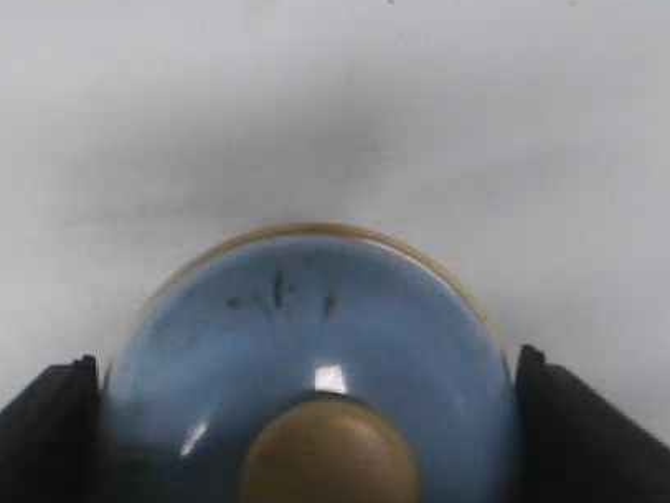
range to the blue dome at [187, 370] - 95 millimetres
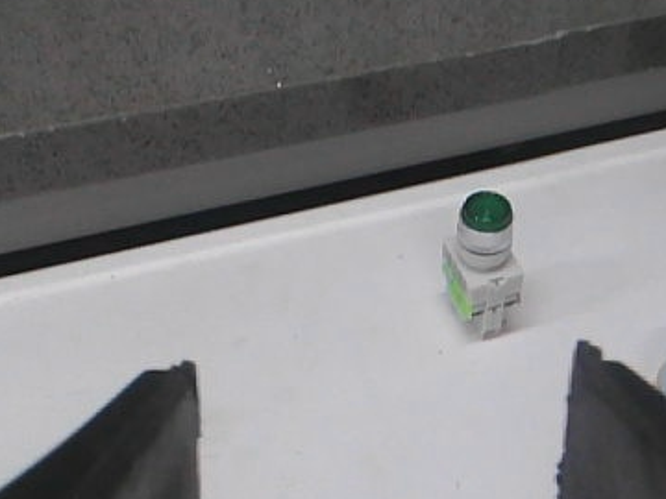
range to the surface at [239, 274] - 517 millimetres
